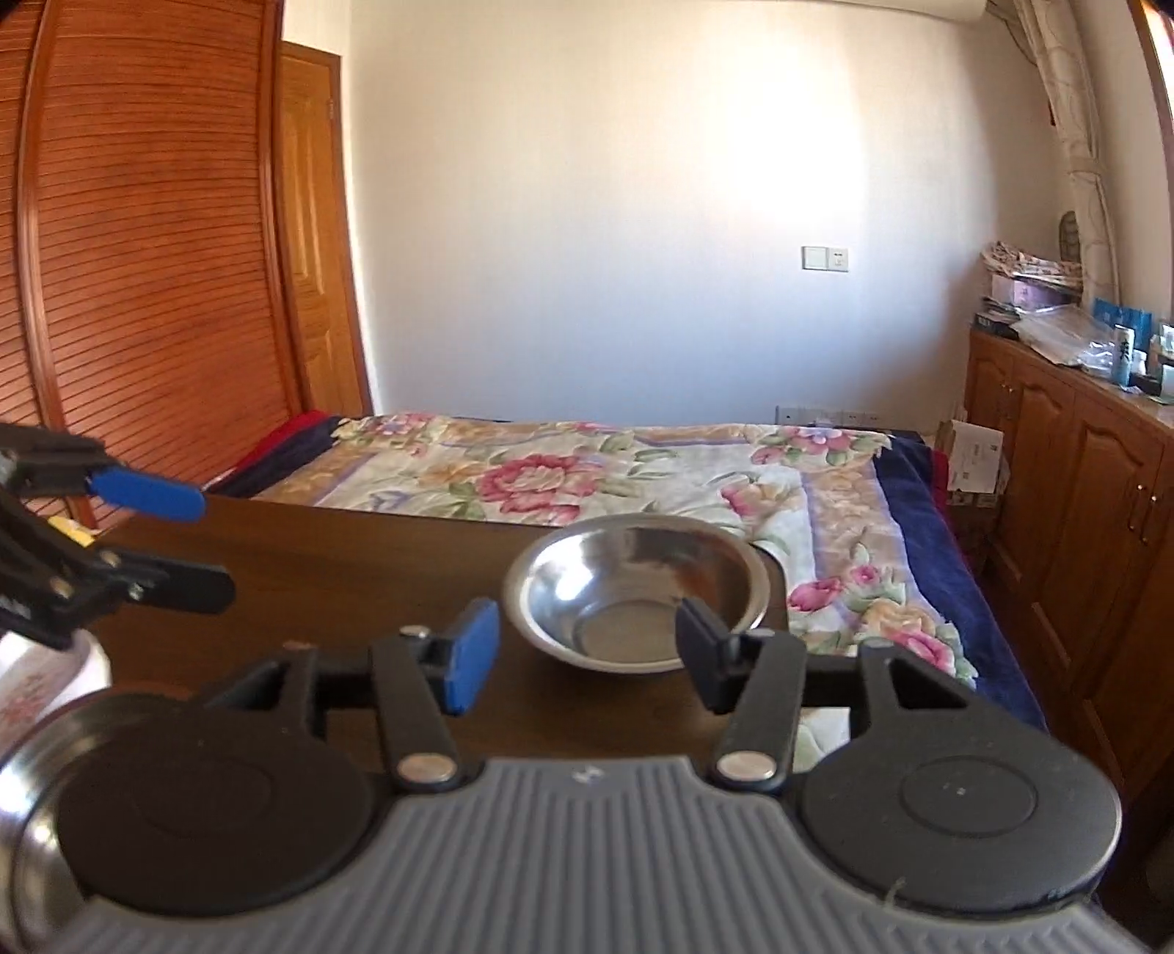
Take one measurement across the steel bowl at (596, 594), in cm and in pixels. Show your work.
Physical size ≈ 12.6 cm
Edge pixels: (503, 594), (769, 594)
Size in pixels = 769 − 503 = 266 px
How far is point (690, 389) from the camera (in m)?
1.943
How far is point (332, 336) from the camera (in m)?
1.982
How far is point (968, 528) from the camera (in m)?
1.370
